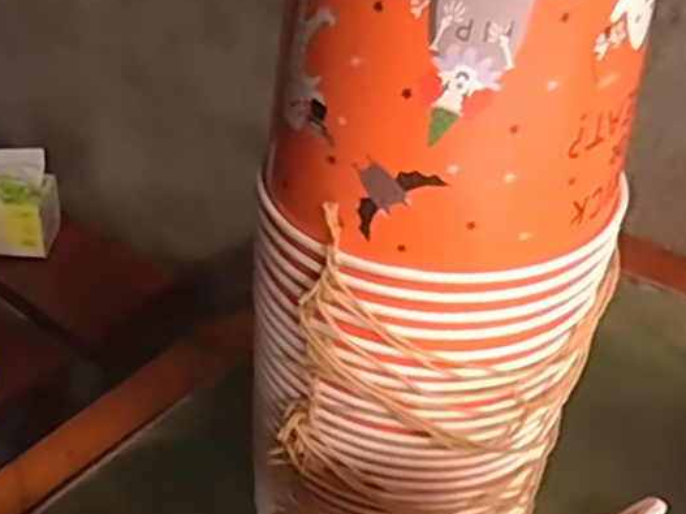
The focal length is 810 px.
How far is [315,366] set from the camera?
0.38 metres

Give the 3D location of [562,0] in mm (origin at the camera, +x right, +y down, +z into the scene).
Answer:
(69, -84, 292)

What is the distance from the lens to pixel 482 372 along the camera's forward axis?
37.1 centimetres

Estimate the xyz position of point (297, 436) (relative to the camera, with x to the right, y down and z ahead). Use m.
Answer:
(-0.023, 0.090, 0.406)

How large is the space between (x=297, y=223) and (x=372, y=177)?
4.4 cm

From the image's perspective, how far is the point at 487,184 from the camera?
1.045 ft

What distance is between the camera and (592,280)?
0.38 meters

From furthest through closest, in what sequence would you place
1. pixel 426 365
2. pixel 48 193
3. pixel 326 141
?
pixel 48 193 > pixel 426 365 > pixel 326 141

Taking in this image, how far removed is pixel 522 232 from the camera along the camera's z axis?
1.098ft

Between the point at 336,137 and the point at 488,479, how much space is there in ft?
0.66

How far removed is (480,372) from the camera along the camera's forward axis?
14.60 inches

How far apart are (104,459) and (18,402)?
1.317 ft

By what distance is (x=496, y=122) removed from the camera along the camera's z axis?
1.007 ft

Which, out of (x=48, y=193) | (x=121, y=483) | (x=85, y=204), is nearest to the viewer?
(x=121, y=483)

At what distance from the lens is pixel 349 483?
0.42 metres

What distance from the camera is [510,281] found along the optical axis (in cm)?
34.4

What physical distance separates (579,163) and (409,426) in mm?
138

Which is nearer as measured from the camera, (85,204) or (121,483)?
(121,483)

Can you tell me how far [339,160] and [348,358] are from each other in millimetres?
95

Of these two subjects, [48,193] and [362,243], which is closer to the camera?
[362,243]

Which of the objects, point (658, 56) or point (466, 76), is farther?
point (658, 56)

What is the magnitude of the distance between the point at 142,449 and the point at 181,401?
0.06 m

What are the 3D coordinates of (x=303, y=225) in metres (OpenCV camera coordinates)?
(-0.017, -0.013, 0.347)
